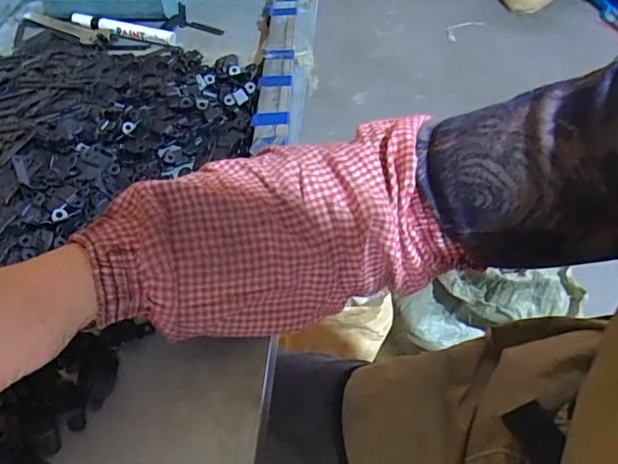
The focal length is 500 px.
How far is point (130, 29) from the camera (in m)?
0.578
